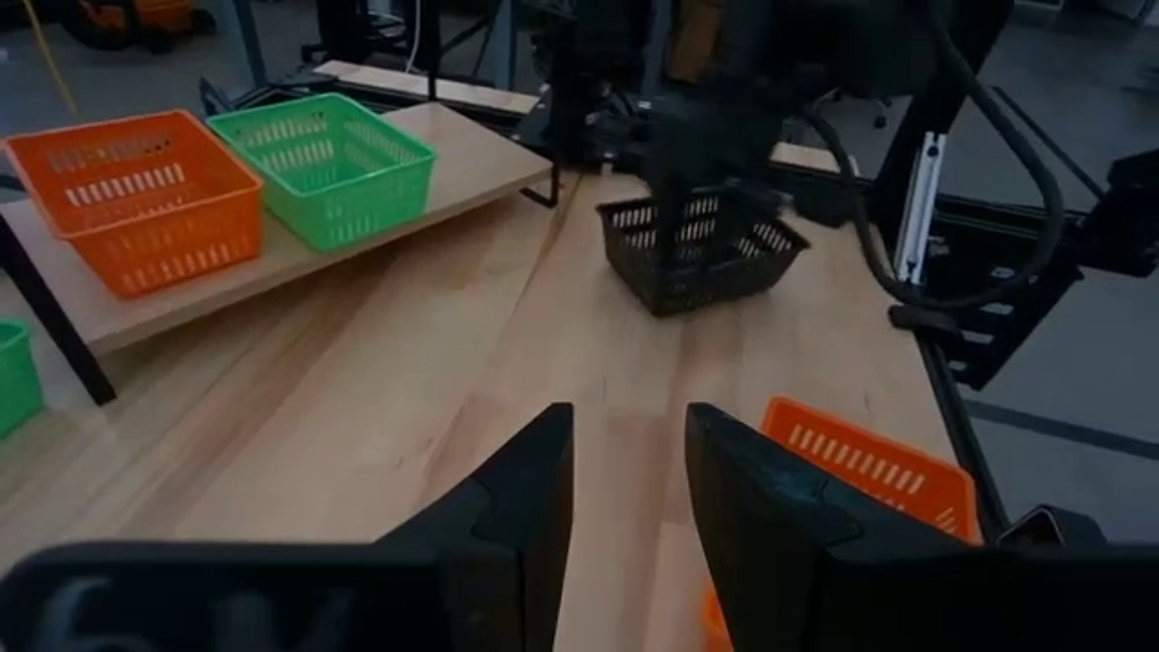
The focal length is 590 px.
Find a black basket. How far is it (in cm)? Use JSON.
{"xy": [678, 288], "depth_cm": 46.5}
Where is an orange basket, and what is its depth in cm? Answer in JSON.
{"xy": [142, 191], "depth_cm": 45.3}
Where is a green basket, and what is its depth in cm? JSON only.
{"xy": [339, 201], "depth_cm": 41.1}
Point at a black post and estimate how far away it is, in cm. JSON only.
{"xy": [102, 392], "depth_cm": 35.6}
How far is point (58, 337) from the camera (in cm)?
32.3
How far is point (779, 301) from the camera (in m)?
0.525
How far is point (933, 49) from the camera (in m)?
0.300
